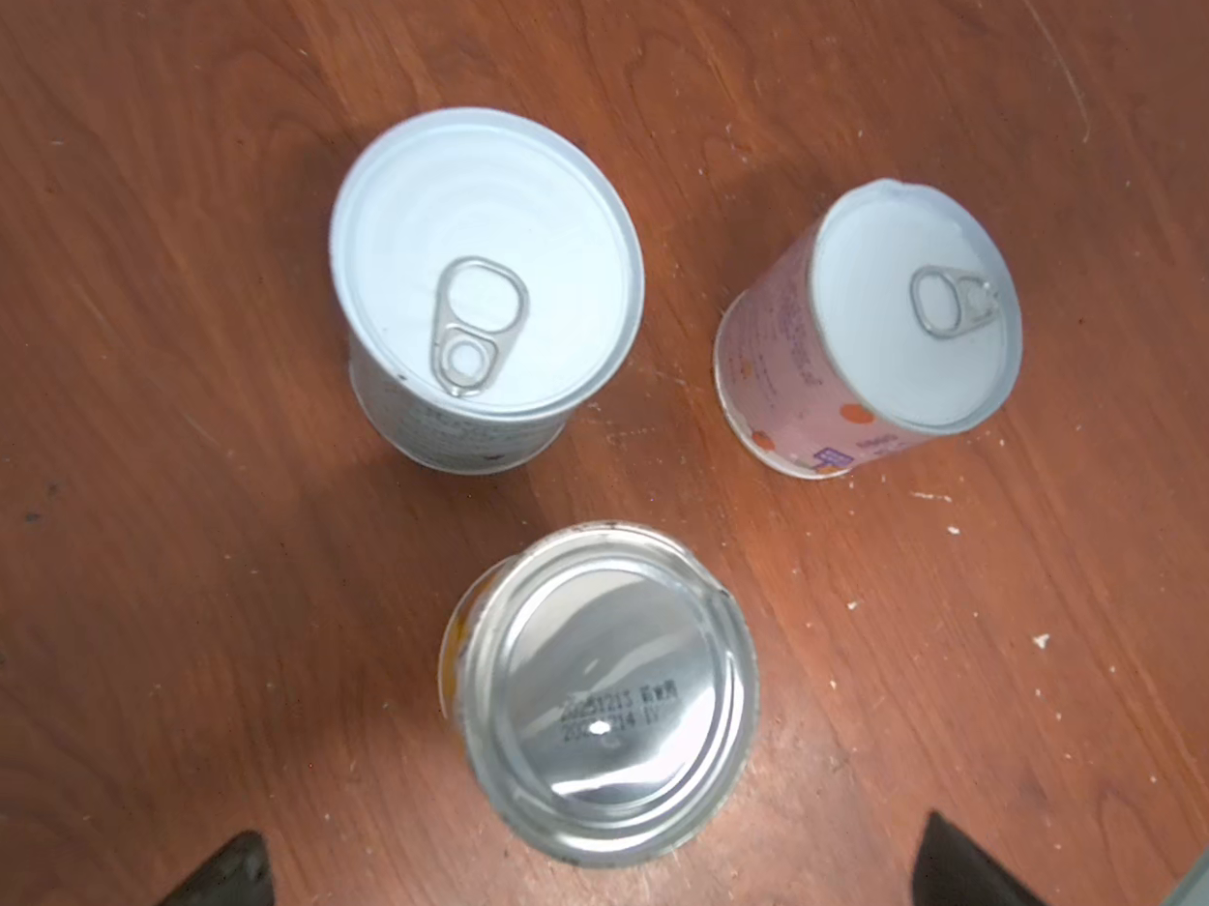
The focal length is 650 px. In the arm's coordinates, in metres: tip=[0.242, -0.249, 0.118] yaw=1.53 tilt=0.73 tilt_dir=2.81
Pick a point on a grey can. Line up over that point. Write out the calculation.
Grey can: pixel (597, 657)
Where the gripper would land: (544, 809)
Offset right in the image ≈ 0.011 m
Offset up in the image ≈ 0.026 m
Image right, in the arm's axes = (cos(yaw), sin(yaw)) = (cos(1.53), sin(1.53)) = (0.041, 0.999)
Image up, in the arm's axes = (-sin(yaw), cos(yaw)) = (-0.999, 0.041)
Move = offset right × image right + offset up × image up = 0.011 × (0.041, 0.999) + 0.026 × (-0.999, 0.041) = (-0.026, 0.012) m
New position = tip + move = (0.242, -0.249) + (-0.026, 0.012) = (0.216, -0.237) m
Length of the move = √((-0.026)² + 0.012²) = 0.029 m
Lined up to begin with (within 0.02 m)? 0.029 ≥ 0.02, so no
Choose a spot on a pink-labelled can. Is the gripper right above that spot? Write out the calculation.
Pink-labelled can: pixel (868, 347)
Where the gripper would land: (544, 809)
Offset right in the image ≈ 0.095 m
Offset up in the image ≈ 0.107 m
Image right, in the arm's axes = (cos(yaw), sin(yaw)) = (cos(1.53), sin(1.53)) = (0.041, 0.999)
Image up, in the arm's axes = (-sin(yaw), cos(yaw)) = (-0.999, 0.041)
Move = offset right × image right + offset up × image up = 0.095 × (0.041, 0.999) + 0.107 × (-0.999, 0.041) = (-0.103, 0.099) m
New position = tip + move = (0.242, -0.249) + (-0.103, 0.099) = (0.139, -0.150) m
Length of the move = √((-0.103)² + 0.099²) = 0.143 m
Lined up (within 0.02 m)? 0.143 ≥ 0.02, so no
